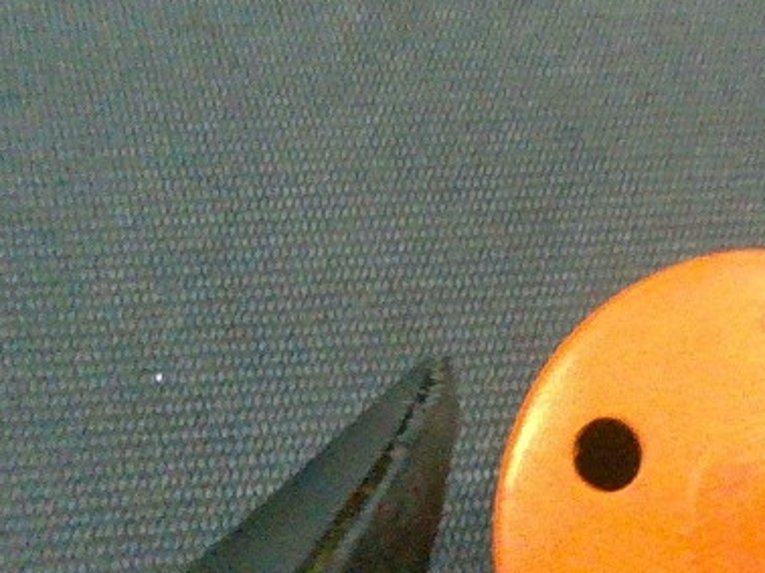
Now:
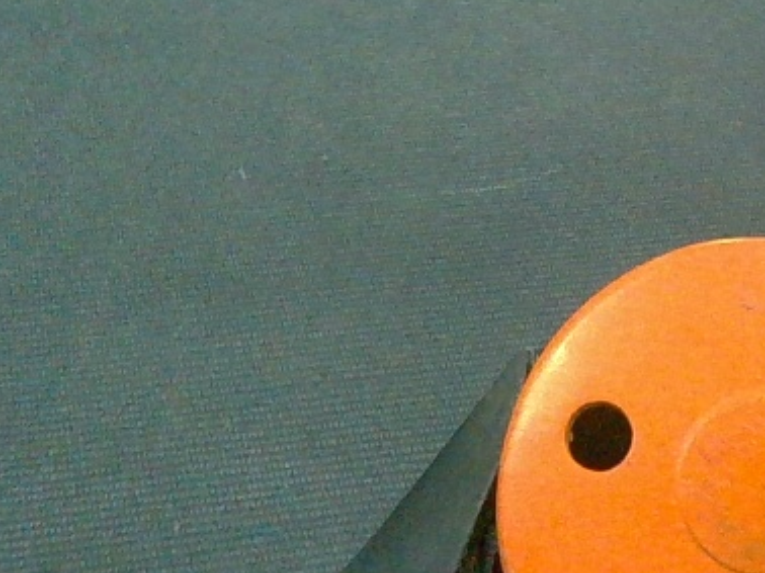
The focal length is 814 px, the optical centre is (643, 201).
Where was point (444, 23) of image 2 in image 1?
[406, 45]
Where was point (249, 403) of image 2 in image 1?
out of view
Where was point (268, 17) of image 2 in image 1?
[43, 12]
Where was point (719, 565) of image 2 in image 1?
moved
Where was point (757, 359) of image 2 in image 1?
moved
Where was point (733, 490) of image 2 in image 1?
moved
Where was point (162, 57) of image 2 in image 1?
out of view
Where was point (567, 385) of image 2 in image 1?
moved
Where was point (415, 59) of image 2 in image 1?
[344, 135]
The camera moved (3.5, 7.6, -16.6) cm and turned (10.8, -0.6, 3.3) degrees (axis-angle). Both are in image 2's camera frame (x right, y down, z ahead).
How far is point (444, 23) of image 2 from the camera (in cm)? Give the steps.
Match in image 1: (406, 45)
Lens distortion: small
With the camera's turn undone = (406, 45) rotated by (-10.8, 0.6, -3.3) degrees = (415, 214)
Parallax in y = 214 - 23 = 191 px
Pixels from centre = 214 - 201 = 13 px
Depth = (focal length * move down - pixels from centre * move ahead) / parallax = (814 * 7.6 - 13 * (-16.6)) / 191 = (6186.4 - (-215.8)) / 191 = 6402.2 / 191 = 33.5 cm
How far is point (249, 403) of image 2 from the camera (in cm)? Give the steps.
Match in image 1: out of view, so can't triangulate
Depth ~ 23.9 cm
